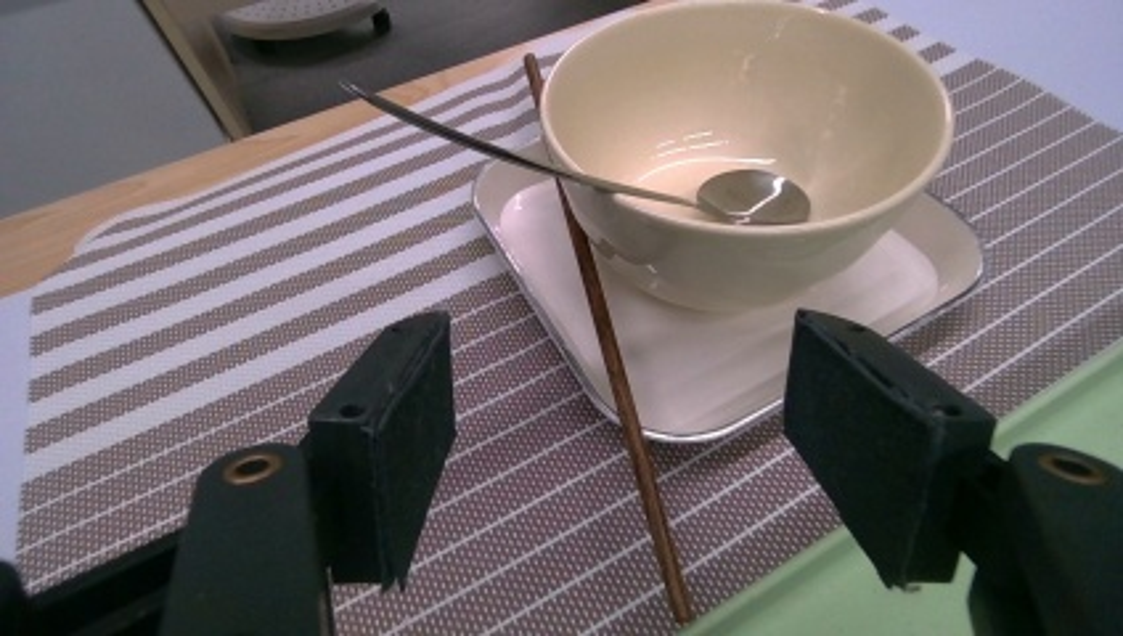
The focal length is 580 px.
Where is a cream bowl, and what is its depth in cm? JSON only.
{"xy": [708, 88], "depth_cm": 22.2}
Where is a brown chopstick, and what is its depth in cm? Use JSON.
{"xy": [586, 266], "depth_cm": 19.7}
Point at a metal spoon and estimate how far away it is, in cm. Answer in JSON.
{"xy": [750, 197], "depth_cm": 21.7}
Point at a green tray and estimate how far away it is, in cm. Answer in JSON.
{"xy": [825, 594], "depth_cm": 14.9}
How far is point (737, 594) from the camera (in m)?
0.142
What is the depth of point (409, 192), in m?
0.262
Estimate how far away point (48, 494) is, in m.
0.187
